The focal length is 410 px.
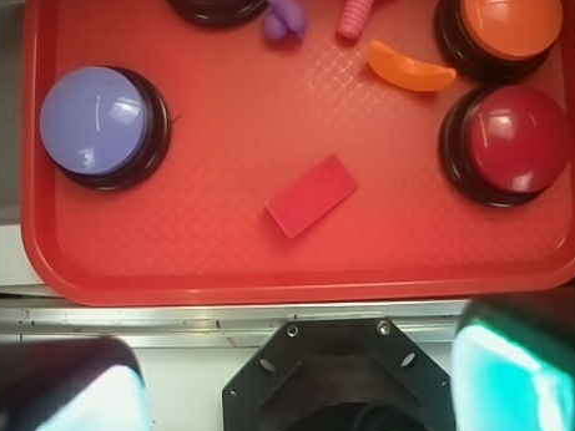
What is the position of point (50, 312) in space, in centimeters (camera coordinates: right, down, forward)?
(-17.0, 6.9, 29.3)

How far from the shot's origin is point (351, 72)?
288mm

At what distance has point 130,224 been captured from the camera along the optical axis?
0.957 feet

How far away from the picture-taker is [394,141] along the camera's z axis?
11.29 inches

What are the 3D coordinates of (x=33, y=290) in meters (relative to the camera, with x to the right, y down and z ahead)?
(-0.185, 0.055, 0.297)

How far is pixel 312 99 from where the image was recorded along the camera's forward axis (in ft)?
0.95

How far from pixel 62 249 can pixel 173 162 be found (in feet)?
0.33

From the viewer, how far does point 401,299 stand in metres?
0.28

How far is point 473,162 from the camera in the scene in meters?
0.26

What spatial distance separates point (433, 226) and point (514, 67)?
12.0 cm

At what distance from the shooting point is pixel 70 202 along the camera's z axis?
294mm

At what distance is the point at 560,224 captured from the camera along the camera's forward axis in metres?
0.28

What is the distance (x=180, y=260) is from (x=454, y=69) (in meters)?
0.24

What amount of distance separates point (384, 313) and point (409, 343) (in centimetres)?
2.5

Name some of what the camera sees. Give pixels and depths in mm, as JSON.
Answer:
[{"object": "red block", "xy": [311, 196], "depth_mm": 280}, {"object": "orange button", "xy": [512, 9], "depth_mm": 254}]
